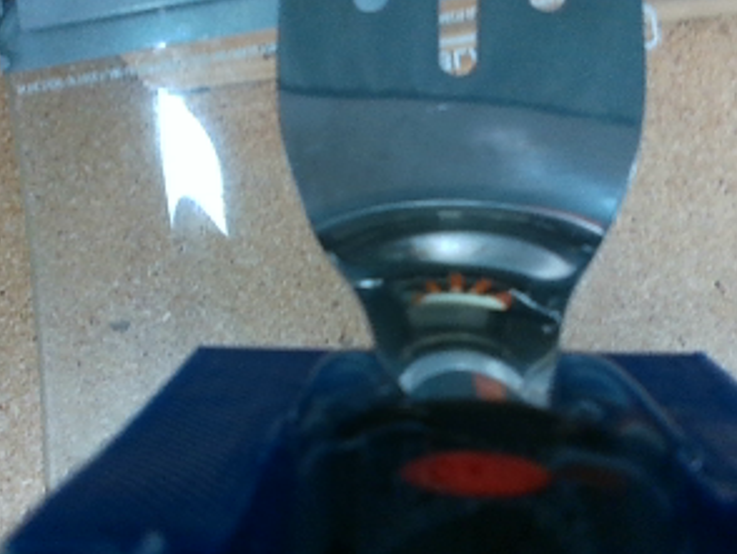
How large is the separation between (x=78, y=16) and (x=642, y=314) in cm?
18.7

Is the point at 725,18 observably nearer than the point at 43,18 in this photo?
No

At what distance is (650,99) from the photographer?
0.257m

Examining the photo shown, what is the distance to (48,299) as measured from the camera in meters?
0.265

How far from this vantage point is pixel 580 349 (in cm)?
24.4

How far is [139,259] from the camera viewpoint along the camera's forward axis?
0.265 m

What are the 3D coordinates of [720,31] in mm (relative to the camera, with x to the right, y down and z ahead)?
(119, -83, 259)

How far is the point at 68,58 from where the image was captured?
0.208m

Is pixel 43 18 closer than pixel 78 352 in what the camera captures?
Yes

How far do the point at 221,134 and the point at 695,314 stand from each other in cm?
16.9

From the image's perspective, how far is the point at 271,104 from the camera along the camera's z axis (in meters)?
0.270

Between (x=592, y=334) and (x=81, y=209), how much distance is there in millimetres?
179

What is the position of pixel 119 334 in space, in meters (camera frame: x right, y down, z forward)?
(-0.084, 0.019, 0.260)

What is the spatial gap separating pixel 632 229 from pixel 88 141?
190mm

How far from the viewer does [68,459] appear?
255 millimetres

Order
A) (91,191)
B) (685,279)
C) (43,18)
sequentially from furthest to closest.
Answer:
(91,191)
(685,279)
(43,18)

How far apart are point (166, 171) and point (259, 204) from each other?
1.40 inches

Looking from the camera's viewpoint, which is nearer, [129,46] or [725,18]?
[129,46]

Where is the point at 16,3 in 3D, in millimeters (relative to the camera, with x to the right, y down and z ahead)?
(-94, -73, 207)

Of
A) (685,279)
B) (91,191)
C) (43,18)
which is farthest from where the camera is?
(91,191)

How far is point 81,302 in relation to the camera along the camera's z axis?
26.4 cm

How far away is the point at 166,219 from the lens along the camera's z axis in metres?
0.266

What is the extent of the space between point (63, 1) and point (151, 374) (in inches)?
4.64
